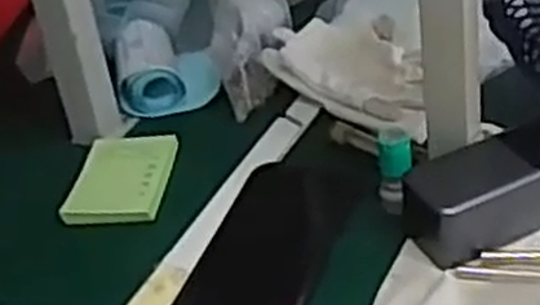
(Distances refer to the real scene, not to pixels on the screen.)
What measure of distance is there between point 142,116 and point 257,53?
0.113 metres

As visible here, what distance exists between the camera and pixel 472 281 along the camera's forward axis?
0.593 metres

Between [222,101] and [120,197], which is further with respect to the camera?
[222,101]

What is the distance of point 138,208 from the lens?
2.322 ft

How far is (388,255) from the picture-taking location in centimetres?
63.1

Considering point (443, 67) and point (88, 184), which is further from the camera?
point (88, 184)

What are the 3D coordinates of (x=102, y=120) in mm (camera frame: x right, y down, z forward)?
(-136, -26, 796)

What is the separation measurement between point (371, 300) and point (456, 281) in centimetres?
5.5

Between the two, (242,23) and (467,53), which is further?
(242,23)

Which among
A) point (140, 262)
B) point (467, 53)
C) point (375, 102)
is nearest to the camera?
point (467, 53)

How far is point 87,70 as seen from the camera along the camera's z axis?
76.6 centimetres

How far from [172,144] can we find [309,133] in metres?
0.110

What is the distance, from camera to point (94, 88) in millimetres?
775

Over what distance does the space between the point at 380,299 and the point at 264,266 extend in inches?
3.32

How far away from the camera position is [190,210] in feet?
2.340

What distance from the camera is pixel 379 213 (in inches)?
26.12

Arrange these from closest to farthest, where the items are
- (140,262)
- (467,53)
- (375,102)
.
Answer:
(467,53) → (140,262) → (375,102)

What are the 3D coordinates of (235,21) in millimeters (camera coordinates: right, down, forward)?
(-28, -107, 796)

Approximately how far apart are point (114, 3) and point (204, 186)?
229 millimetres

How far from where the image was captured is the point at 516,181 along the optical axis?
0.603m

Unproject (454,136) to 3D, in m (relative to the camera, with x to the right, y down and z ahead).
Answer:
(0.123, -0.011, 0.641)

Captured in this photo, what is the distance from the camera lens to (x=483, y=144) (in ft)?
2.110

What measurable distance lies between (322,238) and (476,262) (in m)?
0.104
